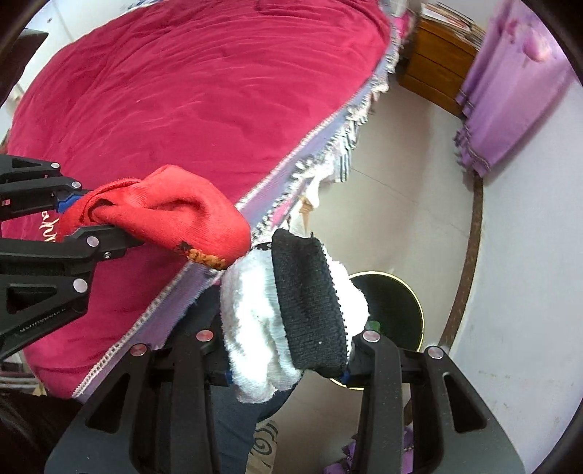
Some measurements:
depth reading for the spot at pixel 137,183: 10.6 cm.
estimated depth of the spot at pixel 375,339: 7.4 cm.
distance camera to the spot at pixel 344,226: 71.2 cm.
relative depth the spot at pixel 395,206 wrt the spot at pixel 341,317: 66.3 cm.
